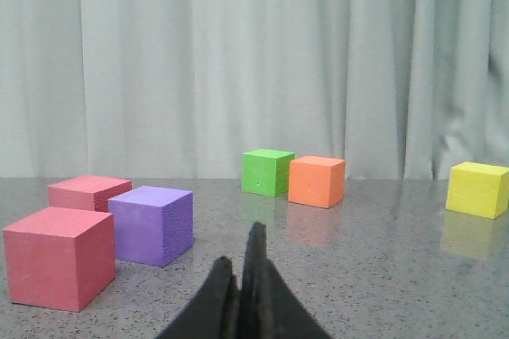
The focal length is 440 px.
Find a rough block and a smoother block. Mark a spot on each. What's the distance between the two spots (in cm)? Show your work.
Rough block: pixel (316, 177), depth ~ 60.9 cm
Smoother block: pixel (266, 166), depth ~ 66.0 cm
Offset across the image ~ 6.8 cm
Depth offset = 66.0 - 60.9 = 5.1 cm
Straight-line distance = sqrt(offset across the image**2 + depth offset**2) = sqrt(6.8**2 + 5.1**2) = 8.5 cm
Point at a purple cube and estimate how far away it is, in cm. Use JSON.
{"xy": [153, 215], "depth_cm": 40.7}
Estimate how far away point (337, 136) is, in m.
0.78
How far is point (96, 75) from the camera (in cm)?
72.1
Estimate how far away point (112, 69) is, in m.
0.72
